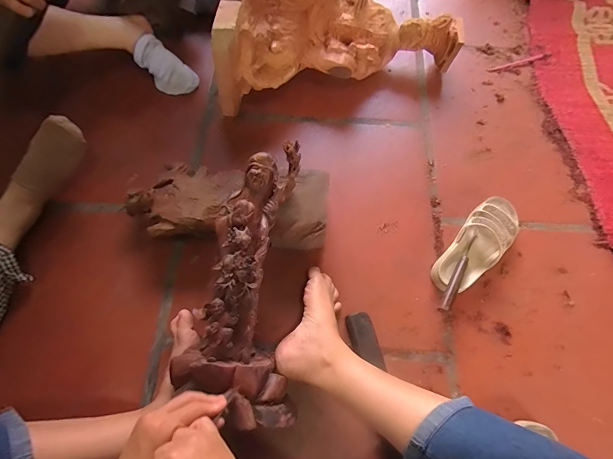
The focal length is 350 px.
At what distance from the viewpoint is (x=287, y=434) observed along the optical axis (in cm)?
56.2

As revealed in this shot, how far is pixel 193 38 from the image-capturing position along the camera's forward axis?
0.888 meters

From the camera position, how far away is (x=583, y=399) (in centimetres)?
57.5

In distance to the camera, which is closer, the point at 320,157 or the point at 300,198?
the point at 300,198

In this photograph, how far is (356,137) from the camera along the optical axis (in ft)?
2.632

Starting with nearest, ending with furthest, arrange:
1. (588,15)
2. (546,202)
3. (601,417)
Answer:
(601,417) < (546,202) < (588,15)

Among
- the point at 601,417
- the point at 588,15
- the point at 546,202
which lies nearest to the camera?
the point at 601,417

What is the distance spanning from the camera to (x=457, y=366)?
1.964 ft

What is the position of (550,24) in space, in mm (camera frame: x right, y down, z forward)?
(649, -547, 921)

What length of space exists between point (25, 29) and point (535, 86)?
1065 millimetres

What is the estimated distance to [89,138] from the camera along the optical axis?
0.763m

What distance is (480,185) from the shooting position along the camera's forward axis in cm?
74.4

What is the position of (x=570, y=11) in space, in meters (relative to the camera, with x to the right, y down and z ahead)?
(0.710, -0.588, 0.932)

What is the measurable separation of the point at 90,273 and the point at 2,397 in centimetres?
22.7

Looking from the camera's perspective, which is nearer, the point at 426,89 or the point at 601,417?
the point at 601,417

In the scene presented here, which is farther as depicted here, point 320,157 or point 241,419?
point 320,157

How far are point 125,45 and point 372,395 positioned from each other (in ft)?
2.870

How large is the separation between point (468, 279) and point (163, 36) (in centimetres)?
87.8

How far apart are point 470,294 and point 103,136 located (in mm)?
858

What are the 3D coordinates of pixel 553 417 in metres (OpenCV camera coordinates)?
(0.403, 0.307, 0.565)

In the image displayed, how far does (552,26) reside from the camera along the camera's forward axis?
0.916 m

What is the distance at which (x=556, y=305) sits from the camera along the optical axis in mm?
646

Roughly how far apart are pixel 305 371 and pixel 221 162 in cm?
45.4
